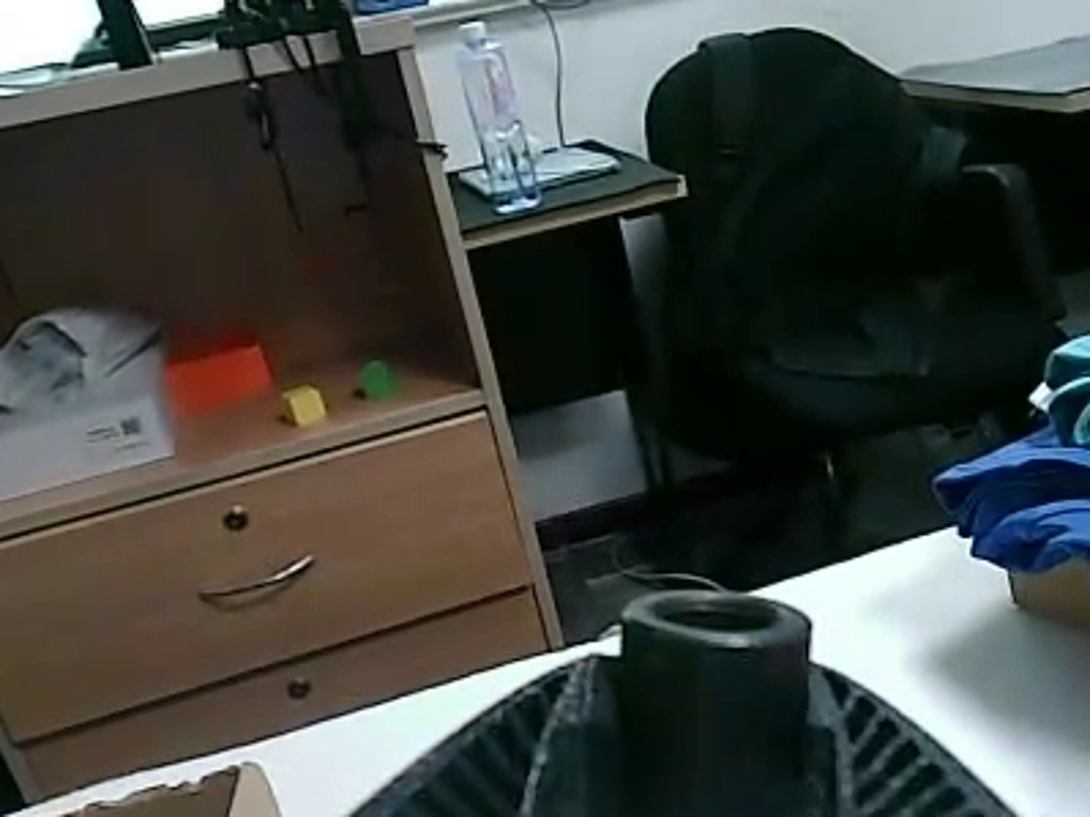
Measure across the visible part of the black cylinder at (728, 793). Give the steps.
True size ≈ 1.9 cm
Edge pixels: (619, 789), (802, 797)
Size in the image = √((802 − 619)² + (797 − 789)²) = 183 px
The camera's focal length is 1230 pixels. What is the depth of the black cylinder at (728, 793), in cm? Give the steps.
Depth = focal length × true size ÷ size in the image = 1230 × 1.9 ÷ 183 = 12.8 cm
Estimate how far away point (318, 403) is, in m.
1.009
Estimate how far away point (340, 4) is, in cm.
89.8
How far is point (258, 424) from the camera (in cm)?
100.5
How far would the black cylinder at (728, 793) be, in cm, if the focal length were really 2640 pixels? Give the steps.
Depth = focal length × true size ÷ size in the image = 2640 × 1.9 ÷ 183 = 27.4 cm
